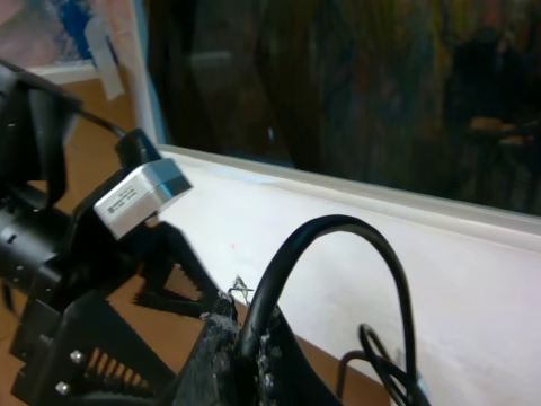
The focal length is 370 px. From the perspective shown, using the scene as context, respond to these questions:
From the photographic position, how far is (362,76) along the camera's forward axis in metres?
0.606

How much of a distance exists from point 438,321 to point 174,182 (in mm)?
537

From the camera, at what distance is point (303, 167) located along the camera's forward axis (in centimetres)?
74.1

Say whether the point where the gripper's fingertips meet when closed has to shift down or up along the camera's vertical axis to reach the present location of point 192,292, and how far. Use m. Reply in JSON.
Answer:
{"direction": "down", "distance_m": 0.036}

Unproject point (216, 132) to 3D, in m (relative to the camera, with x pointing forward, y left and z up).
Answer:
(0.881, 0.131, 0.171)

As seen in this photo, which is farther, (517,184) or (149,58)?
(149,58)

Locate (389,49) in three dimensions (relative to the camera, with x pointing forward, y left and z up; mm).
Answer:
(567, -179, 233)

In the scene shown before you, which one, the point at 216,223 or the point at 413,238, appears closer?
the point at 413,238

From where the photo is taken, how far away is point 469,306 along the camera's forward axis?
55.0 cm

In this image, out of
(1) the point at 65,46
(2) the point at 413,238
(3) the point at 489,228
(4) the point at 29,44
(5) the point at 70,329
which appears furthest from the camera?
(1) the point at 65,46

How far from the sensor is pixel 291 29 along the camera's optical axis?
66.0 centimetres

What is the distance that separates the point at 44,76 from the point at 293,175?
632 millimetres

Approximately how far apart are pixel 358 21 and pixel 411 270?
0.398m

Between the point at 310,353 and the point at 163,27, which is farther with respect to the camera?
the point at 163,27

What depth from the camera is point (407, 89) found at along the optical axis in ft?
1.868

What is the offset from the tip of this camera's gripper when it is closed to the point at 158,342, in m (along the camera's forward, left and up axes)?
(0.730, 0.251, -0.287)

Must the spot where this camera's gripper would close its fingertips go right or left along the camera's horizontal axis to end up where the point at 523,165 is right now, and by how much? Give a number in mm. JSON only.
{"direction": "right", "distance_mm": 340}

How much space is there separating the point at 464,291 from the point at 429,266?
0.181 ft

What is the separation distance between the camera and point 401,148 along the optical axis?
601mm

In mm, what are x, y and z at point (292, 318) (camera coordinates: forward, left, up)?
(835, -48, -261)

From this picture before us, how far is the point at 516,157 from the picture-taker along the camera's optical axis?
50.9cm

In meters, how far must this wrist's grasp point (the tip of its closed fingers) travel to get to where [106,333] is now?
0.110

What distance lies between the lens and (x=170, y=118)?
0.996 metres

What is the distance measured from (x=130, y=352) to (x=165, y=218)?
967 millimetres

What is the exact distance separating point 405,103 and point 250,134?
0.340 m

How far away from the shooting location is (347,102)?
2.086 feet

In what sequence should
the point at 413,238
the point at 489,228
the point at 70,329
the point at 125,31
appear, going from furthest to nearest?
the point at 125,31
the point at 413,238
the point at 489,228
the point at 70,329
